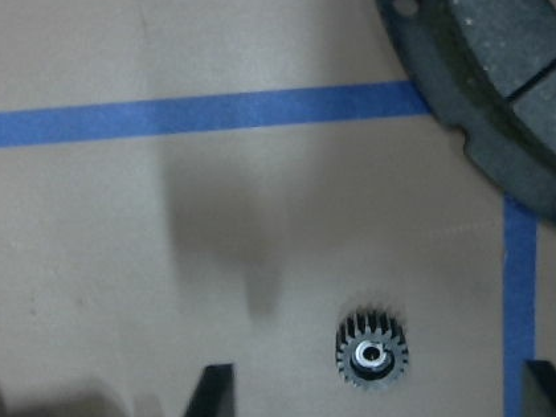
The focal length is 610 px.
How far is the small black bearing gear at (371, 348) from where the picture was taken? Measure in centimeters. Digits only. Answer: 18.6
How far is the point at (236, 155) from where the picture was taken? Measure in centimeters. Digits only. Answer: 17.5
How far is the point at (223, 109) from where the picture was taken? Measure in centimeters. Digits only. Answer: 17.1
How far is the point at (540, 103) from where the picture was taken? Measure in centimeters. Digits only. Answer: 15.4
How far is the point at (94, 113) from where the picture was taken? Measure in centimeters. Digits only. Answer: 17.5
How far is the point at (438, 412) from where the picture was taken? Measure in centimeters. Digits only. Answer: 19.7
